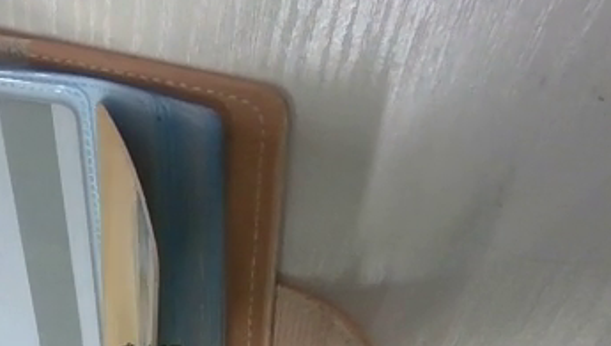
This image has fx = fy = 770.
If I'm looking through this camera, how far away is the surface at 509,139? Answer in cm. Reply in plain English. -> The range from the camera to the surface at 509,139 is 12.6 centimetres.
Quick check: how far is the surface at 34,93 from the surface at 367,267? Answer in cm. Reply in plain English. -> The direct distance between the surface at 34,93 and the surface at 367,267 works out to 7.4 centimetres.
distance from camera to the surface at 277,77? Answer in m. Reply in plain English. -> The camera is separated from the surface at 277,77 by 0.139 metres.
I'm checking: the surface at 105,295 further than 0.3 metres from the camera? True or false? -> False
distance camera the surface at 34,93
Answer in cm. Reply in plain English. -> Looking through the camera, the surface at 34,93 is about 15.1 centimetres away.
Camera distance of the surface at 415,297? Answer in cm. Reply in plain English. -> From the lens, the surface at 415,297 is about 14.6 centimetres away.
